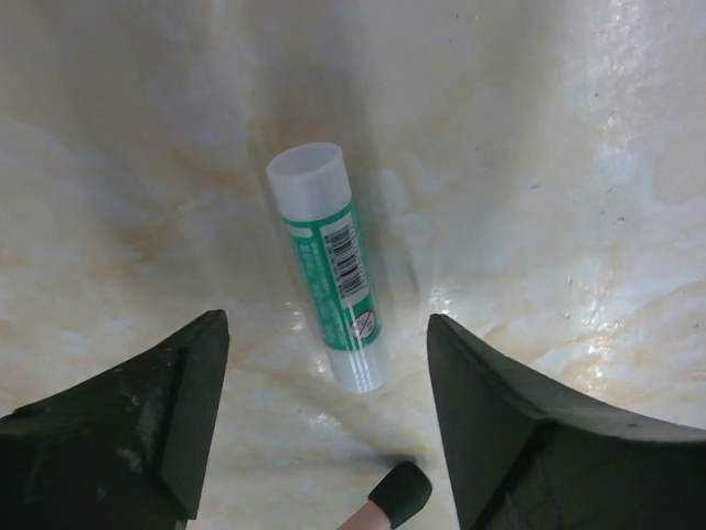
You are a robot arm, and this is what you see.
Please report the distance between the lens and the green printed label. Give it in cm. Roughly is fine.
Answer: Estimated at 13 cm.
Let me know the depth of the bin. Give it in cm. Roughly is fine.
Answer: I can't spot any bin.
